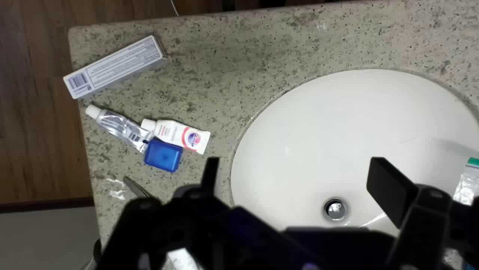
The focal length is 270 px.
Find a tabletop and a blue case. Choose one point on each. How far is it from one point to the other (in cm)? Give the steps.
Tabletop: pixel (224, 71), depth: about 40.9 cm
Blue case: pixel (164, 155), depth: about 41.5 cm
Gap in the image plane: about 15.6 cm
Depth gap = 41.5 - 40.9 = 0.6 cm
Distance = sqrt(gap in the image plane^2 + depth gap^2) = sqrt(15.6^2 + 0.6^2) = 15.6 cm
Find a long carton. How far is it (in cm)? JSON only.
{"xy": [115, 67], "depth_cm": 38.9}
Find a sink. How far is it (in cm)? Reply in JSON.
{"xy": [317, 142], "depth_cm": 43.8}
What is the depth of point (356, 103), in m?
0.425
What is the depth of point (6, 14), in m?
1.111
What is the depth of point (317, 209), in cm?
45.1
